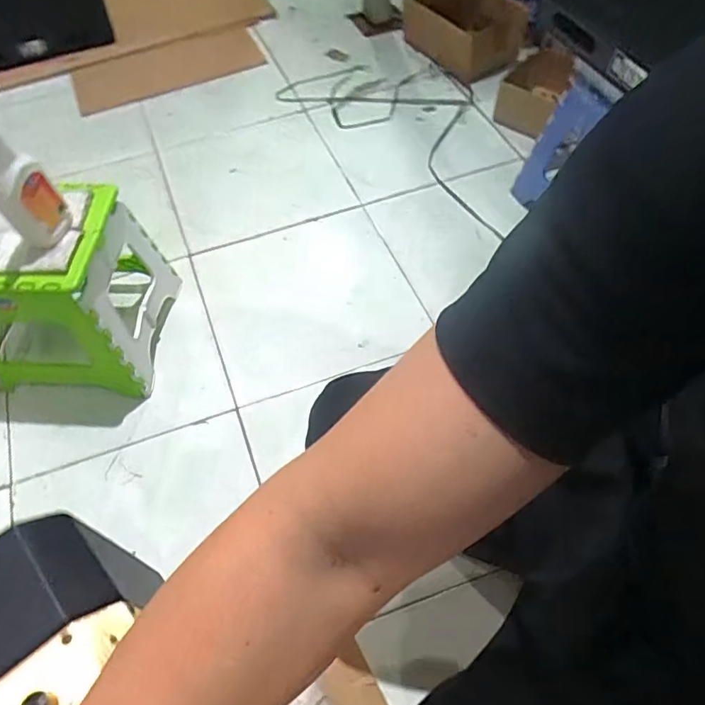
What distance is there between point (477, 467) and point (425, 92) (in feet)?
4.832

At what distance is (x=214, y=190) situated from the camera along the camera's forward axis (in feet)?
4.116

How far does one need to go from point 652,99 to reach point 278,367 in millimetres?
807

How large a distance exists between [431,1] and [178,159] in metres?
0.708

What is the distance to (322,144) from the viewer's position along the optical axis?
133.1 centimetres

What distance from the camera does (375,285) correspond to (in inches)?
42.91

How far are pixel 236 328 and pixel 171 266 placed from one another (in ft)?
0.630

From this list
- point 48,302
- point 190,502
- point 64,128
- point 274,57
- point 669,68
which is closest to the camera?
point 669,68

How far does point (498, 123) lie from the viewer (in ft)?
4.590

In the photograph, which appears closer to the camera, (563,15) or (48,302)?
(48,302)

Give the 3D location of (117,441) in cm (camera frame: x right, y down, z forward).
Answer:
(-41.4, 15.7, 87.6)

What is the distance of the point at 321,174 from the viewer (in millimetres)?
1326

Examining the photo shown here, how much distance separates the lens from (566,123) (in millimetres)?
1028

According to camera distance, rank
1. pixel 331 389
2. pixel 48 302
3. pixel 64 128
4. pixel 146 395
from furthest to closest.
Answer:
pixel 64 128, pixel 146 395, pixel 48 302, pixel 331 389

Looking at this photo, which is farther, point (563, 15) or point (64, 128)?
point (64, 128)

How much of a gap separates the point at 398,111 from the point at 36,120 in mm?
933

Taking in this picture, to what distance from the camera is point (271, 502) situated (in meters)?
0.230

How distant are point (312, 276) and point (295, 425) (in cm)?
30.9

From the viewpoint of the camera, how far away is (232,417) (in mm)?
898

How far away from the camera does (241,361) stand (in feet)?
3.202

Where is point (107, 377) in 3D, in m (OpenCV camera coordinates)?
(-0.428, 0.044, 0.877)

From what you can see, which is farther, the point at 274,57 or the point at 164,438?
the point at 274,57

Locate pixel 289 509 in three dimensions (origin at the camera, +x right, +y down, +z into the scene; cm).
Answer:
(-2.8, 6.9, 22.3)
